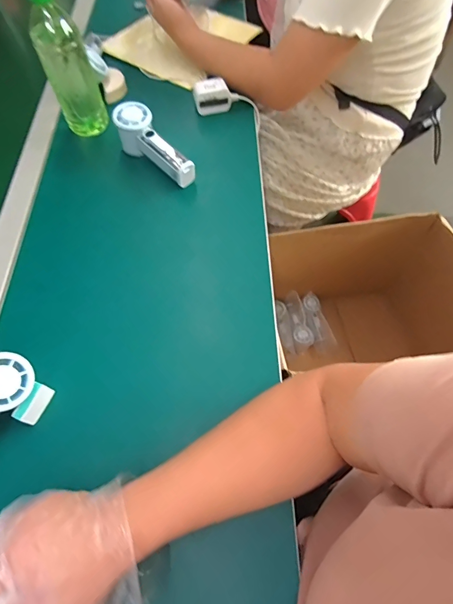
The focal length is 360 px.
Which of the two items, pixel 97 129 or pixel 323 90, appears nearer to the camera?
pixel 97 129

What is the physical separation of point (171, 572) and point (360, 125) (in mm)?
768

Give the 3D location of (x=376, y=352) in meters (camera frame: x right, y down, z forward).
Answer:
(0.502, 0.168, 1.190)

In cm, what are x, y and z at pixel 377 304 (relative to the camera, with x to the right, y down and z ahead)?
(47.6, 0.7, 112.6)

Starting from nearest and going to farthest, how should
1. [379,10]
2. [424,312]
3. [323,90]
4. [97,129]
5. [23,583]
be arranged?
[23,583] < [379,10] < [97,129] < [323,90] < [424,312]

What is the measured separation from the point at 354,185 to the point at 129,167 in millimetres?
528

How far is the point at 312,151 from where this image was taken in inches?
30.18

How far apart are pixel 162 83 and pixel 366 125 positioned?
0.399 meters

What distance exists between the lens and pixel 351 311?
1177 mm

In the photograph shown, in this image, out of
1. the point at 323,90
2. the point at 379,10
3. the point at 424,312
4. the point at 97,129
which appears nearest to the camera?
the point at 379,10

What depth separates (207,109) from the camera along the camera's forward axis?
2.013 feet

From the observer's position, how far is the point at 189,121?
61.9 centimetres

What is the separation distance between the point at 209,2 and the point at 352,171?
0.525m

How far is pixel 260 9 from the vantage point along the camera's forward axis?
1.127 m

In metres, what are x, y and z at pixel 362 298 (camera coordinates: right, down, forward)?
(0.436, -0.010, 1.142)

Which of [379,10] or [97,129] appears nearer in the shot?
[379,10]

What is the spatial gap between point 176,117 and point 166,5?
0.194 m

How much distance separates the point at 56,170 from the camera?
0.580m

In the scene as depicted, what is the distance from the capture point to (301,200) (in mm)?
832

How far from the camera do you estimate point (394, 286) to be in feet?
3.485

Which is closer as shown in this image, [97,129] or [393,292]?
[97,129]

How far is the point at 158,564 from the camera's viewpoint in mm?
317

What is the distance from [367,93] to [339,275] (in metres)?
0.558
